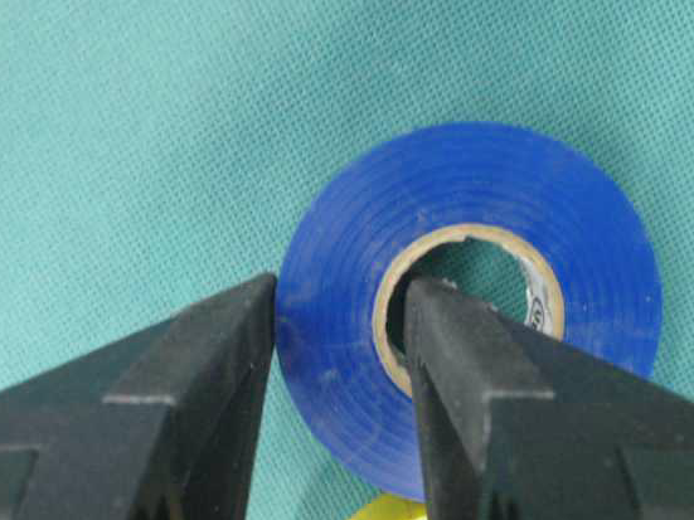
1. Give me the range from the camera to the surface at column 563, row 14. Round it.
Around 6 in
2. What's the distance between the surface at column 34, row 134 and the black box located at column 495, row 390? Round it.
I can't see the black box here.
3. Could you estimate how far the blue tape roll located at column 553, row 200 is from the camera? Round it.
Around 6 in
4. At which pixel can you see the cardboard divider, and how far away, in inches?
This image doesn't seem to have a cardboard divider in it.
